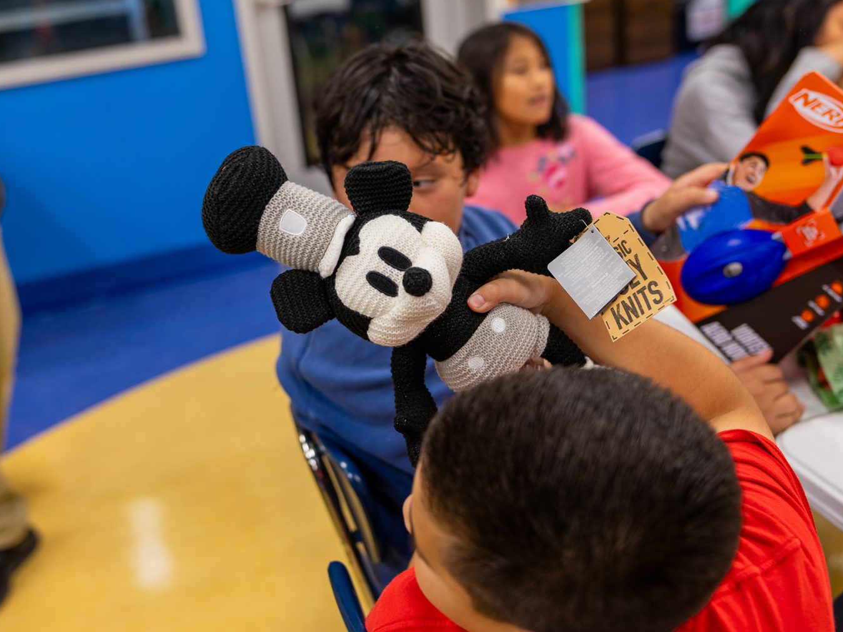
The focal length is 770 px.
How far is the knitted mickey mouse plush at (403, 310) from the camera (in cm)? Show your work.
Edges: (203, 220), (590, 220)
Actual size ≈ 26.0 cm
Size in pixels = 590 - 203 = 387 px
Distance = focal length · actual size / size in pixels = 770 · 26.0 / 387 = 51.7 cm
